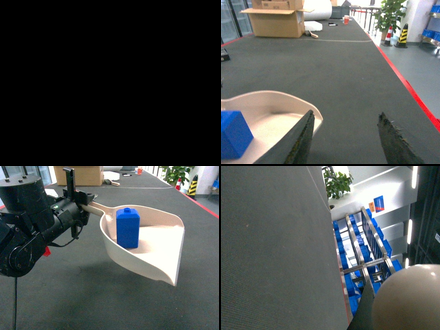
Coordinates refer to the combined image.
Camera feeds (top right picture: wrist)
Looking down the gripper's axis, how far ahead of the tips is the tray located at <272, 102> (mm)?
157 mm

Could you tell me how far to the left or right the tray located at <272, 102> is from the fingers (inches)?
left: 5.6 in

